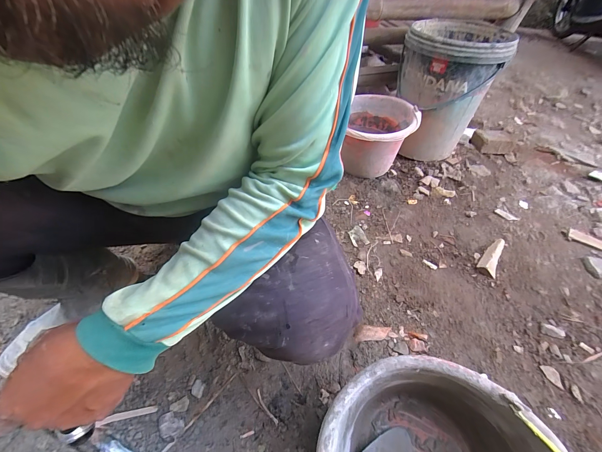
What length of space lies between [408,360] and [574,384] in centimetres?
48.0

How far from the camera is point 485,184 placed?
3.057 feet

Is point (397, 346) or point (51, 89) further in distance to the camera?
point (397, 346)

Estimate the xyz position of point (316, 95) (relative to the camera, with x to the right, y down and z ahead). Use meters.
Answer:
(0.012, -0.105, 0.209)

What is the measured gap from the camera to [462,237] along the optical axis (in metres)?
0.76

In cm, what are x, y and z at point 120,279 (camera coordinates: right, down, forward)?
(-40.7, 12.0, 58.6)

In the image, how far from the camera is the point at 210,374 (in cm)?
52.6

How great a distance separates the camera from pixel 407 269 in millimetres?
700

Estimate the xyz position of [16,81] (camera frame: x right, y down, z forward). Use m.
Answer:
(-0.152, -0.078, 0.139)

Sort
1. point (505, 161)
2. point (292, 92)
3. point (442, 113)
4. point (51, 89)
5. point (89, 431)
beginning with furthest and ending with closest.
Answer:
point (505, 161), point (442, 113), point (89, 431), point (292, 92), point (51, 89)

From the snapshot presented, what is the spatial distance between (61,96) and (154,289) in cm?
15.4

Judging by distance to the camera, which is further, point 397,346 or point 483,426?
point 397,346

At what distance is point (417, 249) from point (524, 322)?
11.33 inches

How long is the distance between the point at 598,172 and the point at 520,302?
91.2 centimetres

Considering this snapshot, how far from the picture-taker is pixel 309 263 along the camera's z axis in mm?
285

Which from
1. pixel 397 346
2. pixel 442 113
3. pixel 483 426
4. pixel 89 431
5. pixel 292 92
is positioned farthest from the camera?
pixel 442 113

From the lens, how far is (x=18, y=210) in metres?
0.29

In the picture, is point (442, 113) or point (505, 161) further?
point (505, 161)

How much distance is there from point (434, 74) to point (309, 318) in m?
0.85

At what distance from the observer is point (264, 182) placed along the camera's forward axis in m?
0.27

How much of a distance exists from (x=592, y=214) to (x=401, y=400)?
3.073 ft

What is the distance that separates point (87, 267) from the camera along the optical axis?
46.7cm

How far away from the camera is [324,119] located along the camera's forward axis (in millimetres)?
226
